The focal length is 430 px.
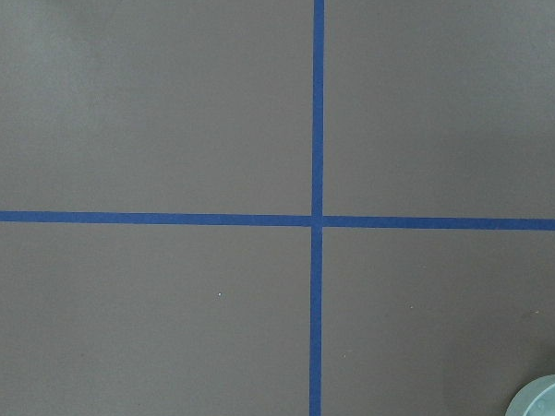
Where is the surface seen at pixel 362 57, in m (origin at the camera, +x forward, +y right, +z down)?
(0.414, 0.082, -0.146)

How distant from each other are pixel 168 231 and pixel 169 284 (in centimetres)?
4.8

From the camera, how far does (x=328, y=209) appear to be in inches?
15.50

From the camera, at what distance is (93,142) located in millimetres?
410

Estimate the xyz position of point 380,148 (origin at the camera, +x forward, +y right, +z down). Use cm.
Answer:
(40.0, 9.7, -5.5)

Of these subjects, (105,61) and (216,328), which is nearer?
(216,328)

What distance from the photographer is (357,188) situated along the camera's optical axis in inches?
15.58

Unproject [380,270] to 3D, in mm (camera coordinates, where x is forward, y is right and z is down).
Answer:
(385, 93, 56)

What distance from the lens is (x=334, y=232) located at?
39.1 cm

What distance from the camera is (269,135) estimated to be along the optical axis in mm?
405

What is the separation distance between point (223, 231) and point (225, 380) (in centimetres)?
13.2

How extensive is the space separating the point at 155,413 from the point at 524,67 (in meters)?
0.466

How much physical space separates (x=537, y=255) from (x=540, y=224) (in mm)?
28

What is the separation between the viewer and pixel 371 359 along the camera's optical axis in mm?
375

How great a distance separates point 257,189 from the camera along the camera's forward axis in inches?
15.68

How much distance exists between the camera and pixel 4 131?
1.363 ft

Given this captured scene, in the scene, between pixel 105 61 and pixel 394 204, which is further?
pixel 105 61

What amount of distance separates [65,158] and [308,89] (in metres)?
0.242

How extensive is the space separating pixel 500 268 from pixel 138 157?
1.142 feet

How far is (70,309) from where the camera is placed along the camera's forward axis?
0.390 meters
